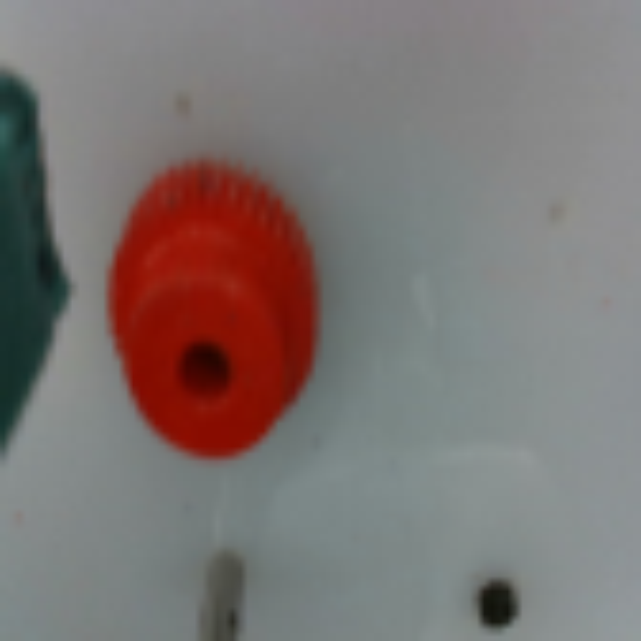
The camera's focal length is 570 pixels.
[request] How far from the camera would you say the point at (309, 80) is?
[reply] From the viewpoint of this photo, the point at (309, 80) is 9.3 inches away.
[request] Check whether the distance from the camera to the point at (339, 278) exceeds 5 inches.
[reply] Yes.
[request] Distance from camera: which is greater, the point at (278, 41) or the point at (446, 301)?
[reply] Looking at the point at (278, 41) and the point at (446, 301), the one further back is the point at (446, 301).
